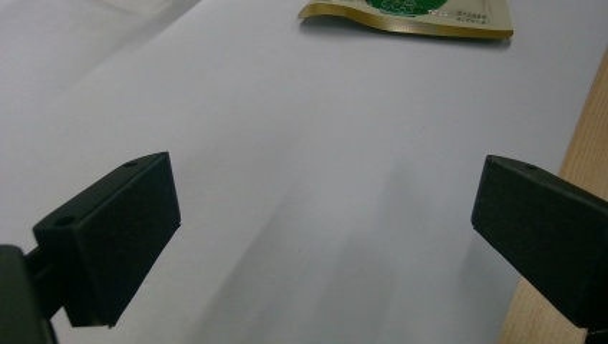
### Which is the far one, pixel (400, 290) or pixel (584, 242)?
pixel (400, 290)

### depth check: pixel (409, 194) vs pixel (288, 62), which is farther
pixel (288, 62)

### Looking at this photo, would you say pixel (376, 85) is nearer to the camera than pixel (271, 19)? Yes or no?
Yes.

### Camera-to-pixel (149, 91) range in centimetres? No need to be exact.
18

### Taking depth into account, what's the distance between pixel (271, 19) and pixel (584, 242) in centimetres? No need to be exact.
20

